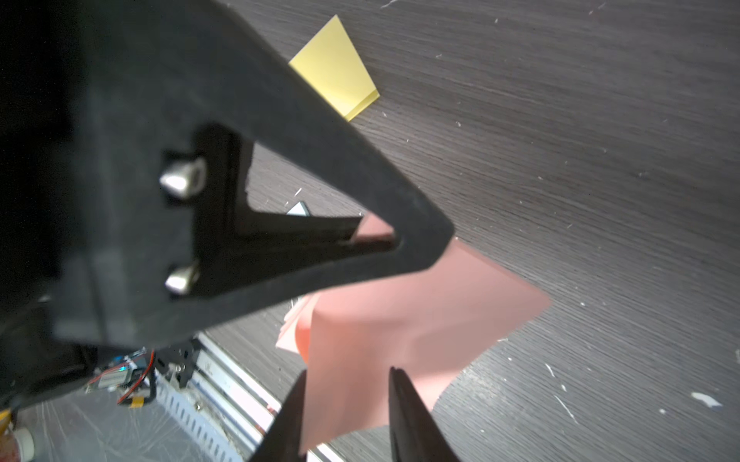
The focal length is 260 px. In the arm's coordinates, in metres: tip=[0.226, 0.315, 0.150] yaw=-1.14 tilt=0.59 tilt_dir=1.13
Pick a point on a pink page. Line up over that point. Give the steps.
Pink page: at (422, 321)
Where the gripper would land: (358, 381)
Offset right in the image ≈ 0.021 m
Offset up in the image ≈ 0.021 m
Image right, in the arm's axes = (cos(yaw), sin(yaw)) = (cos(-1.14), sin(-1.14)) = (0.418, -0.909)
Image up, in the arm's axes = (-sin(yaw), cos(yaw)) = (0.909, 0.418)
Move = offset right × image right + offset up × image up = 0.021 × (0.418, -0.909) + 0.021 × (0.909, 0.418) = (0.028, -0.010) m
Target = tip + move = (0.226, 0.315) + (0.028, -0.010) = (0.254, 0.305) m
Length of the move = √(0.028² + (-0.010)²) = 0.030 m
Already lined up (within 0.02 m)? 0.030 ≥ 0.02, so no
